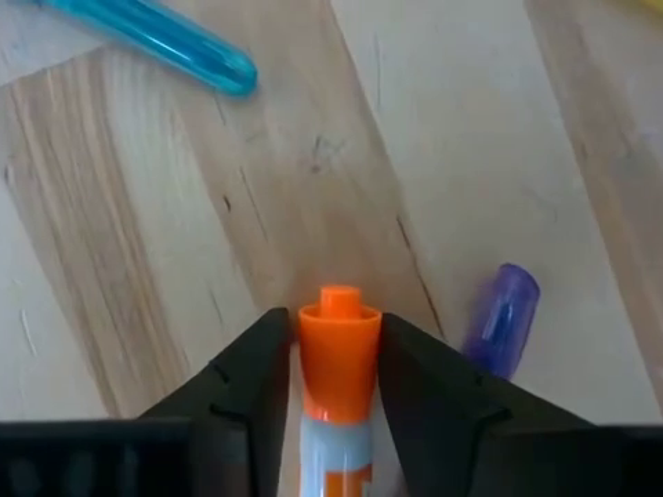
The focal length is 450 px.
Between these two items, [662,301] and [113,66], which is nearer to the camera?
[113,66]

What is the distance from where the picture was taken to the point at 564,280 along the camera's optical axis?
0.118 meters

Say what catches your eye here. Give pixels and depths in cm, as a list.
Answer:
- blue marker (155, 42): 9.5 cm
- purple marker (500, 318): 11.0 cm
- orange-capped marker (337, 366): 9.7 cm

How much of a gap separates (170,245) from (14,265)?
38 mm

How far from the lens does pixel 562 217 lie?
0.116 metres

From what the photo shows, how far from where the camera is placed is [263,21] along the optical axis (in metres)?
0.103

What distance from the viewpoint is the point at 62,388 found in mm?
103

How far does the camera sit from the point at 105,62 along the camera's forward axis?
99 mm

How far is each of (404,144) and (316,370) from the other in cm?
5.7

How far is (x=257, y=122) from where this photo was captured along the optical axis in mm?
105

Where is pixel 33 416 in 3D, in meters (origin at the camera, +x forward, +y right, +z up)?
(0.103, -0.073, -0.041)

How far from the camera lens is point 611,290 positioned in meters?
0.120

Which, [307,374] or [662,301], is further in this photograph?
[662,301]

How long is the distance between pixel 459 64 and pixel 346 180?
1.53 inches

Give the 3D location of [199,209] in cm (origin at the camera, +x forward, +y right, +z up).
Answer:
(10.5, -3.2, 0.9)

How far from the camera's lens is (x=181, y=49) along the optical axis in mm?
96

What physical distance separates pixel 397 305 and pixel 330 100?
0.172 ft
